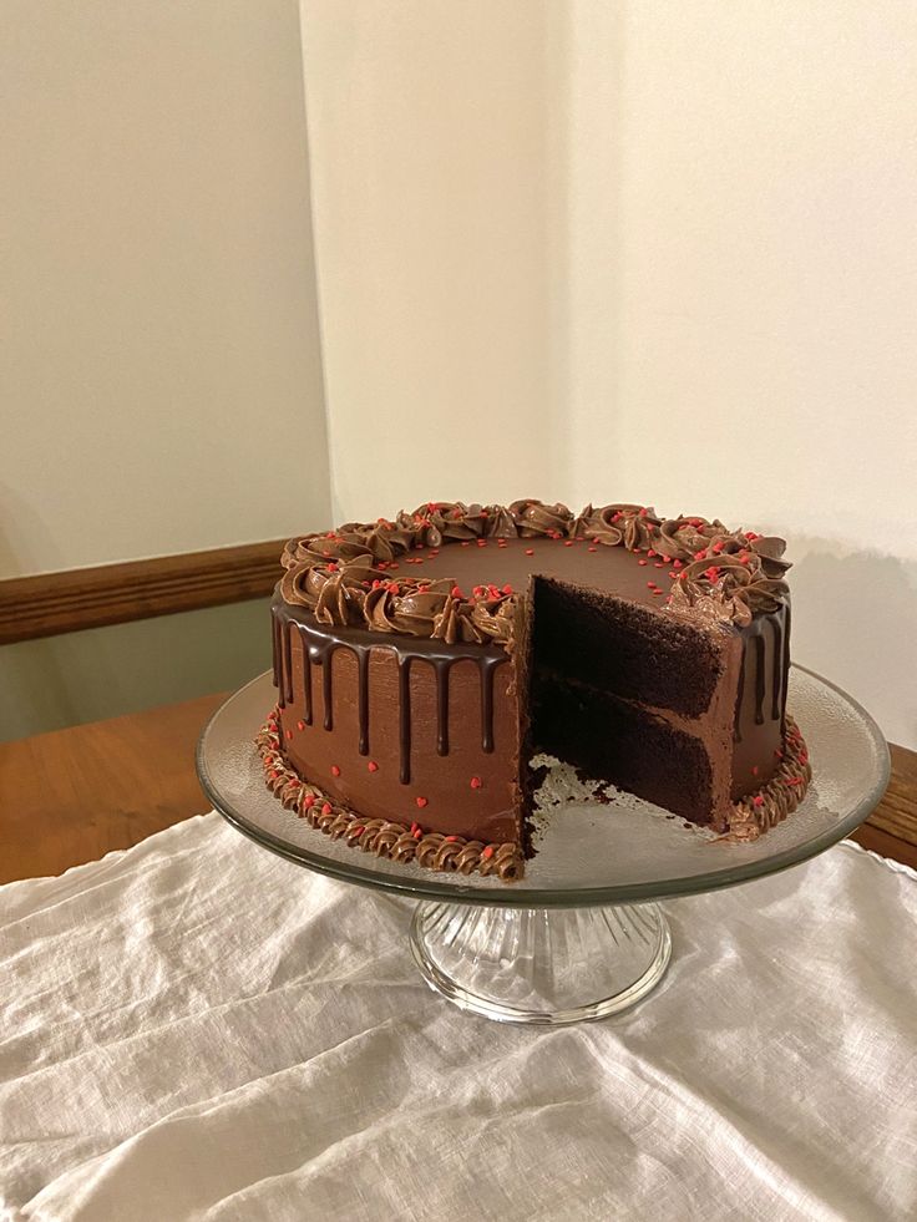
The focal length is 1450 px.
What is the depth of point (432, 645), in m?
0.606
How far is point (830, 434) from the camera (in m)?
0.704
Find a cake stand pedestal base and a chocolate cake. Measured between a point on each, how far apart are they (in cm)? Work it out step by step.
Cake stand pedestal base: at (541, 959), depth ≈ 65.0 cm
Chocolate cake: at (527, 675), depth ≈ 68.3 cm
Offset in the image plane ≈ 12.6 cm
Depth offset = 68.3 - 65.0 = 3.3 cm
Straight-line distance = √(offset in the image plane² + depth offset²) = √(12.6² + 3.3²) = 13.0 cm
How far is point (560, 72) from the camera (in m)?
0.807
